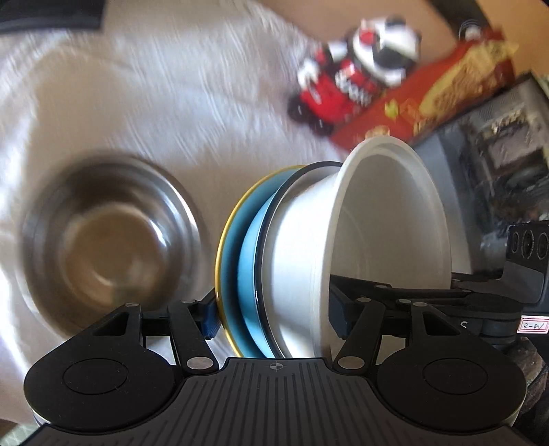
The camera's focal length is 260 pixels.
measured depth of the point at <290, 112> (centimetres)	39.7
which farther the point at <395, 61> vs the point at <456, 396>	point at <395, 61>
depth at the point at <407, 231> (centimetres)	16.7
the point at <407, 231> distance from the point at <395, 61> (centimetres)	23.4
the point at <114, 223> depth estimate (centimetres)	22.3
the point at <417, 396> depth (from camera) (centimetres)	4.3
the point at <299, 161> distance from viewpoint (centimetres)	38.2
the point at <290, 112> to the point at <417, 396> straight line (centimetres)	42.1
